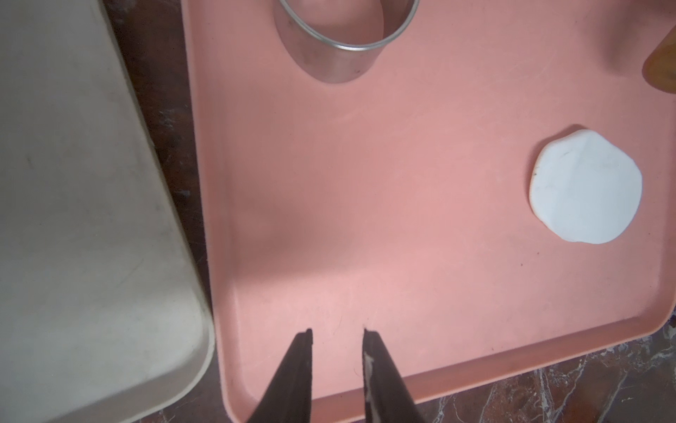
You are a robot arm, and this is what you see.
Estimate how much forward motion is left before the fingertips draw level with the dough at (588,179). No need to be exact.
Approx. 4 inches.
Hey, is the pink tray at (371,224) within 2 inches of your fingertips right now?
No.
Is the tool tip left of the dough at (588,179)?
Yes.
